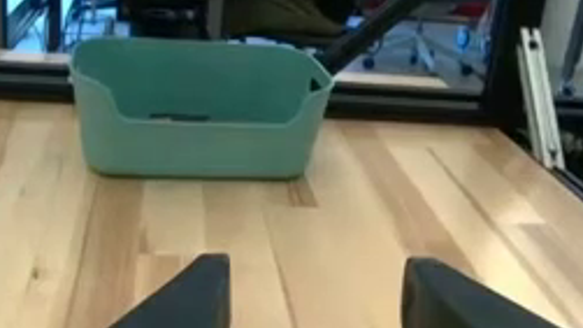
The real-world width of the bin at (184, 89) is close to 188 mm.
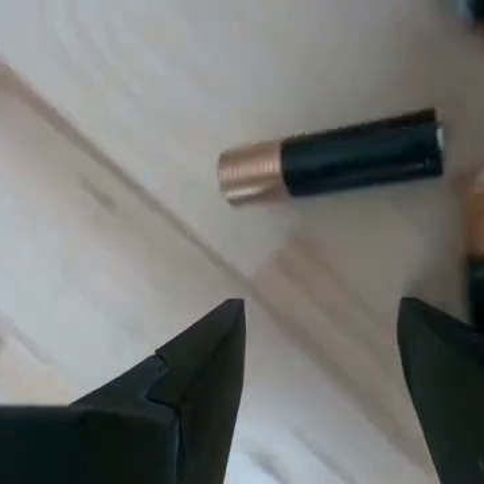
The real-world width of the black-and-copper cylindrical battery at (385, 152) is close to 13 mm.
